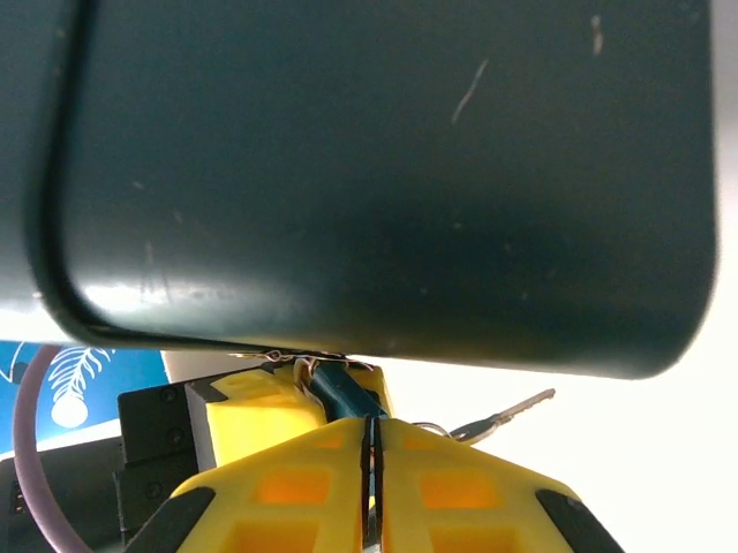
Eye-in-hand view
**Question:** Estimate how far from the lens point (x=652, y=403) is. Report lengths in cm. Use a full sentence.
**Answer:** The distance between the lens and point (x=652, y=403) is 15.7 cm.

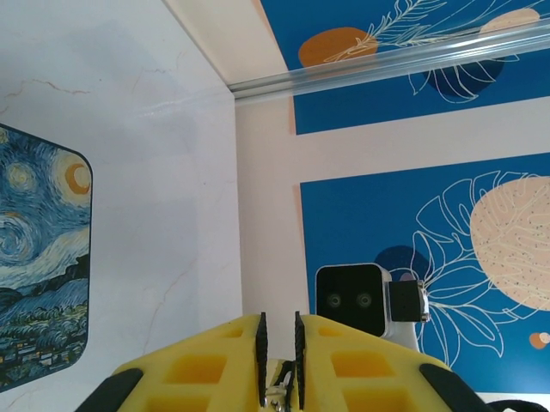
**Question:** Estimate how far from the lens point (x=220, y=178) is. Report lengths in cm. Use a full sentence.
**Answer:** The distance between the lens and point (x=220, y=178) is 63.4 cm.

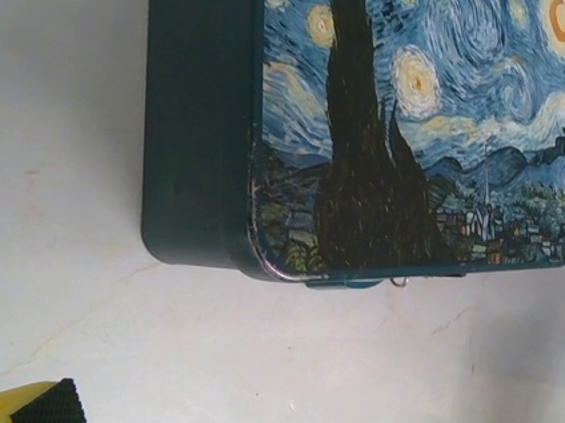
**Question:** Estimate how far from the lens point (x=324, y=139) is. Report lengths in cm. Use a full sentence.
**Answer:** The distance between the lens and point (x=324, y=139) is 14.0 cm.

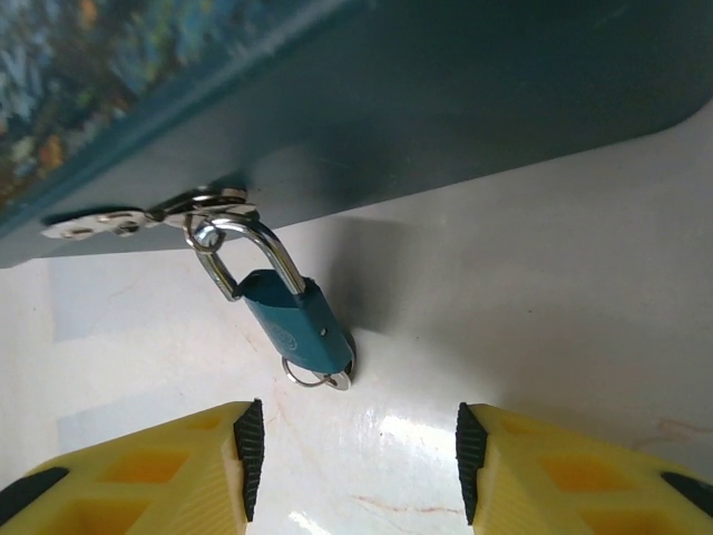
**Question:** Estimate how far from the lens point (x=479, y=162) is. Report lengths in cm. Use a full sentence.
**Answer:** The distance between the lens and point (x=479, y=162) is 8.2 cm.

